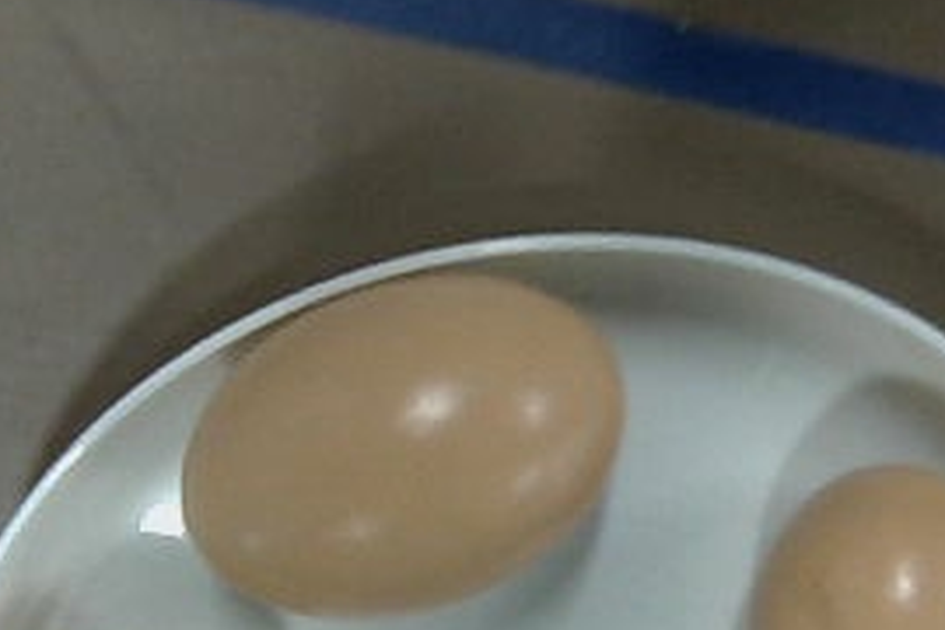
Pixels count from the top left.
Edge to edge, the smooth tan egg at (425, 428) spans 0.054 m.
From where the picture was taken, the smooth tan egg at (425, 428) is about 0.198 m away.
